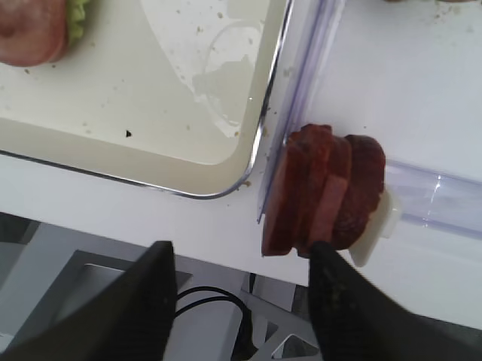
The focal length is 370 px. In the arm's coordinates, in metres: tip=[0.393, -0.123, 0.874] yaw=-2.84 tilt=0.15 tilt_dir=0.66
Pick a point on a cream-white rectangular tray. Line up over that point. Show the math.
Cream-white rectangular tray: pixel (150, 162)
Spot straight below the gripper: (266, 150)
Offset right in the picture ~ -0.068 m
Offset up in the picture ~ -0.007 m
Picture right, in the arm's axes = (cos(yaw), sin(yaw)) = (cos(-2.84), sin(-2.84)) = (-0.955, -0.297)
Picture up, in the arm's axes = (-sin(yaw), cos(yaw)) = (0.297, -0.955)
Move = offset right * picture right + offset up * picture up = -0.068 * (-0.955, -0.297) + (-0.007) * (0.297, -0.955) = (0.063, 0.027) m
Target = tip + move = (0.393, -0.123) + (0.063, 0.027) = (0.456, -0.096) m
Length of the move = sqrt(0.063**2 + 0.027**2) = 0.069 m
Lined up before moving (within 0.02 m)? 0.069 >= 0.02, so no
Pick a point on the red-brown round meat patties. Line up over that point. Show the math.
Red-brown round meat patties: pixel (324, 192)
Spot straight below the gripper: (266, 150)
Offset right in the picture ~ 0.028 m
Offset up in the picture ~ 0.006 m (measured in the arm's xy plane; from this camera angle, the point appears below the landing spot)
Picture right, in the arm's axes = (cos(yaw), sin(yaw)) = (cos(-2.84), sin(-2.84)) = (-0.955, -0.297)
Picture up, in the arm's axes = (-sin(yaw), cos(yaw)) = (0.297, -0.955)
Move = offset right * picture right + offset up * picture up = 0.028 * (-0.955, -0.297) + 0.006 * (0.297, -0.955) = (-0.025, -0.014) m
Target = tip + move = (0.393, -0.123) + (-0.025, -0.014) = (0.368, -0.137) m
Length of the move = sqrt((-0.025)**2 + (-0.014)**2) = 0.029 m
Lined up before moving (within 0.02 m)? 0.029 >= 0.02, so no
